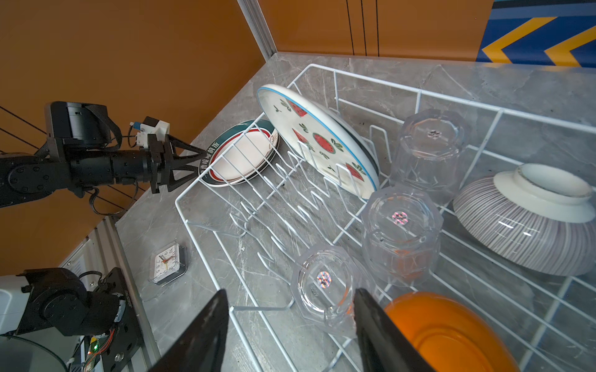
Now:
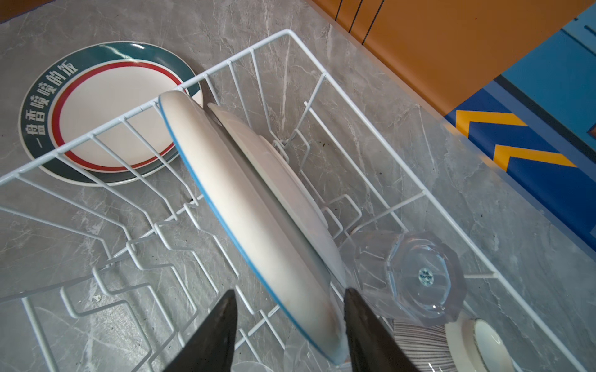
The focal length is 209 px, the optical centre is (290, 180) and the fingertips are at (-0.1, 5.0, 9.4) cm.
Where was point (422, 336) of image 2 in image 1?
[473, 194]
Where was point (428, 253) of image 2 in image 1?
[433, 121]
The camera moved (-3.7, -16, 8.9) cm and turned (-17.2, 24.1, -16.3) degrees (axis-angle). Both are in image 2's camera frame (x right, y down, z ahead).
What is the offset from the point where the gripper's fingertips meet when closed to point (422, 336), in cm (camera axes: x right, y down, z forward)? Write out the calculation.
In image 1: (473, 194)
Lens distortion: small
Corrected for the turn = (473, 194) rotated by (17.2, -24.1, 16.3) degrees = (354, 164)
Shift in y = 164 - 336 = -172 px
Pixels from centre = 164 - 180 = -16 px
Depth = (focal length × move down - pixels from centre × move ahead) / shift = (209 × (-16) - (-16) × 8.9) / (-172) = (-3344 - (-142.4)) / (-172) = -3201.6 / (-172) = 18.6 cm
Right of the camera ≈ 11.7 cm
Down from the camera ≈ 13.1 cm
From the fingertips = (right, down, depth) - fingertips = (11.7, 13.1, 18.6) - (-0.1, 5.0, 9.4) = (11.8, 8.1, 9.2) cm
If I closed now, would that point be between the fingertips? no
